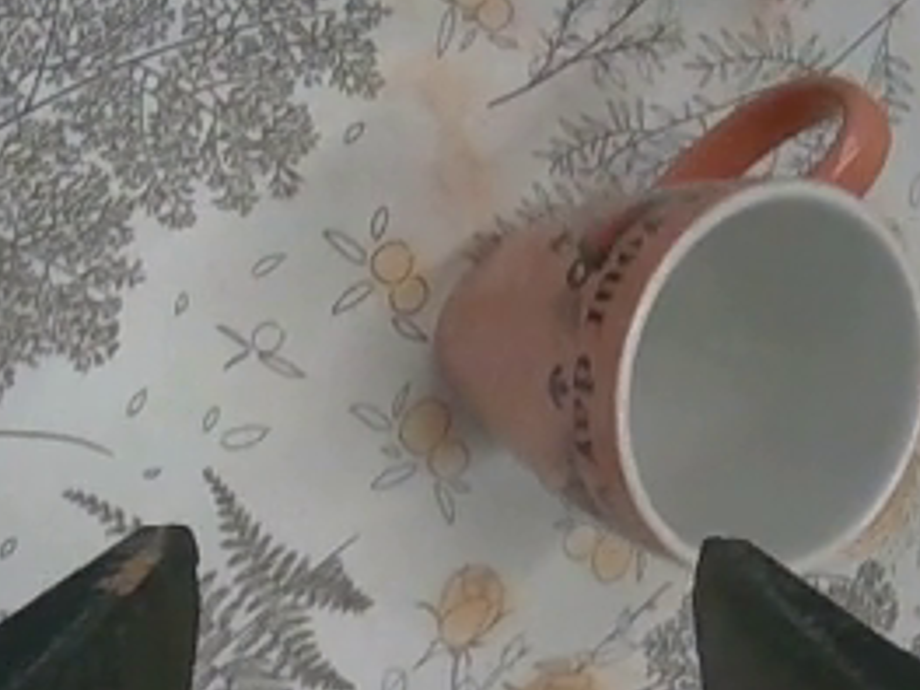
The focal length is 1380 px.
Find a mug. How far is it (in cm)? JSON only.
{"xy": [697, 352], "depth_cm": 27.3}
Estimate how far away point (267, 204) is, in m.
0.278
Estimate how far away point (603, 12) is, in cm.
30.6
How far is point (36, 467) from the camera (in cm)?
26.6
